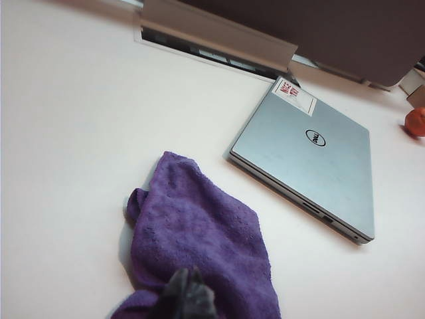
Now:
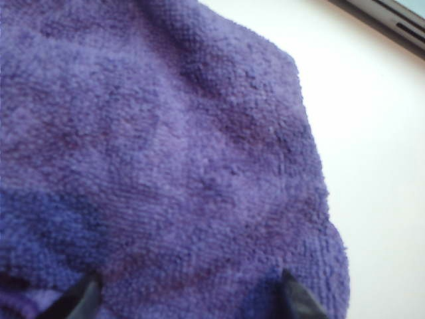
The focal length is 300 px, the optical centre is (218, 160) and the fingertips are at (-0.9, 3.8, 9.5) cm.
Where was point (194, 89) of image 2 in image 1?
[218, 221]
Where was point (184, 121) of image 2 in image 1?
[215, 231]
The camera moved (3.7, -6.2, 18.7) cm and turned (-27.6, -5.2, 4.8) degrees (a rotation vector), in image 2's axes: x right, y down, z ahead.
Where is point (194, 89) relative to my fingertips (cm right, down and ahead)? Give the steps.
Same point in image 1: (218, 221)
Lens distortion: small
Corrected for the turn = (218, 221) rotated by (27.6, 5.2, -4.8) degrees = (245, 72)
Shift in x = 245 - 194 = 51 px
Pixels from centre = 245 - 218 = 27 px
Depth = (focal length * move right - pixels from centre * move ahead) / shift = (300 * 3.7 - 27 * 18.7) / 51 = (1110 - 504.9) / 51 = 605.1 / 51 = 11.9 cm
Right of the camera = (x - centre x) * depth / focal length = (194 - 218) * 11.9 / 300 = -1.0 cm
Down from the camera = (y - centre y) * depth / focal length = (89 - 160) * 11.9 / 300 = -2.8 cm
Offset = (right, down, depth) - fingertips = (-1.0, -2.8, 11.9) - (-0.9, 3.8, 9.5) = (-0.1, -6.6, 2.4) cm
Would the fingertips close on that exact spot? no
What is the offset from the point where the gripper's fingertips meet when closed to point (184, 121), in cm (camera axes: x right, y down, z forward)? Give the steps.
Same point in image 1: (215, 231)
Lens distortion: small
Corrected for the turn = (215, 231) rotated by (27.6, 5.2, -4.8) degrees = (243, 82)
Shift in x = 243 - 184 = 59 px
Pixels from centre = 243 - 218 = 25 px
Depth = (focal length * move right - pixels from centre * move ahead) / shift = (300 * 3.7 - 25 * 18.7) / 59 = (1110 - 467.5) / 59 = 642.5 / 59 = 10.9 cm
Right of the camera = (x - centre x) * depth / focal length = (184 - 218) * 10.9 / 300 = -1.2 cm
Down from the camera = (y - centre y) * depth / focal length = (121 - 160) * 10.9 / 300 = -1.4 cm
Offset = (right, down, depth) - fingertips = (-1.2, -1.4, 10.9) - (-0.9, 3.8, 9.5) = (-0.3, -5.2, 1.4) cm
Would the fingertips close on that exact spot? no
